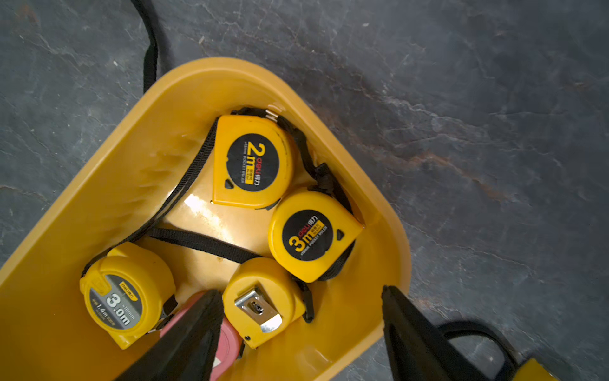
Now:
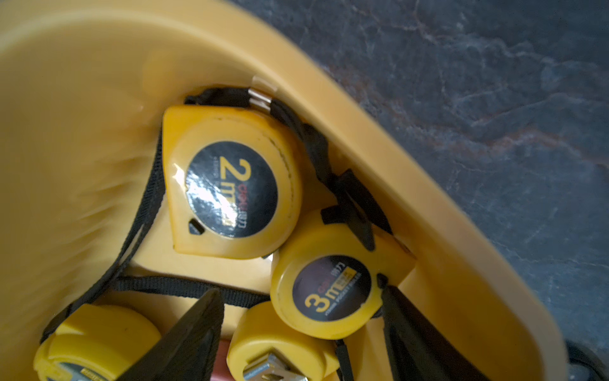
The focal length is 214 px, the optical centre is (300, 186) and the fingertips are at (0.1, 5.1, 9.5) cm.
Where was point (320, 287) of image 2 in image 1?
[300, 232]
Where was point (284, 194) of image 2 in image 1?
[282, 164]
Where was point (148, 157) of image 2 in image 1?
[199, 143]
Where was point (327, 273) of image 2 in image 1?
[305, 222]
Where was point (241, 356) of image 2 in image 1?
[234, 288]
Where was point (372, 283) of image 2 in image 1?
[333, 235]
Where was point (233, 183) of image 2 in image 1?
[254, 157]
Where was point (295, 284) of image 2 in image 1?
[284, 227]
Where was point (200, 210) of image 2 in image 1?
[232, 174]
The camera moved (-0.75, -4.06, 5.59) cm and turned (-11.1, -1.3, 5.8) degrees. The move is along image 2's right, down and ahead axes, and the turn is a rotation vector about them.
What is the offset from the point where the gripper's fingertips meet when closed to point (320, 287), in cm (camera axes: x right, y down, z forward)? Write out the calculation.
Same point in image 1: (300, 232)
Lens distortion: small
Corrected for the turn = (300, 232) rotated by (11.1, 1.3, -5.8) degrees = (307, 189)
Parallax in y = 189 - 287 = -98 px
Pixels from centre = 189 - 186 = 3 px
Depth = (focal length * move down - pixels from centre * move ahead) / parallax = (214 * (-4.06) - 3 * 5.59) / (-98) = (-868.84 - 16.77) / (-98) = -885.61 / (-98) = 9.0 cm
Right of the camera ~ 0.9 cm
Down from the camera ~ 4.0 cm
Offset = (right, down, depth) - fingertips = (0.9, 4.0, 9.0) - (0.1, 5.1, 9.5) = (0.8, -1.1, -0.5) cm
If I closed now, would that point be between the fingertips? maybe
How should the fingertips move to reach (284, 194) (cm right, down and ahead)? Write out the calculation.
Same point in image 1: (282, 164)
Lens distortion: small
Corrected for the turn = (282, 164) rotated by (11.1, 1.3, -5.8) degrees = (282, 123)
Parallax in y = 123 - 194 = -71 px
Pixels from centre = 123 - 186 = -63 px
Depth = (focal length * move down - pixels from centre * move ahead) / parallax = (214 * (-4.06) - (-63) * 5.59) / (-71) = (-868.84 - (-352.17)) / (-71) = -516.67 / (-71) = 7.3 cm
Right of the camera = (x - centre x) * depth / focal length = (284 - 300) * 7.3 / 214 = -0.5 cm
Down from the camera = (y - centre y) * depth / focal length = (194 - 186) * 7.3 / 214 = 0.3 cm
Offset = (right, down, depth) - fingertips = (-0.5, 0.3, 7.3) - (0.1, 5.1, 9.5) = (-0.6, -4.8, -2.2) cm
If I closed now, would that point be between the fingertips? no
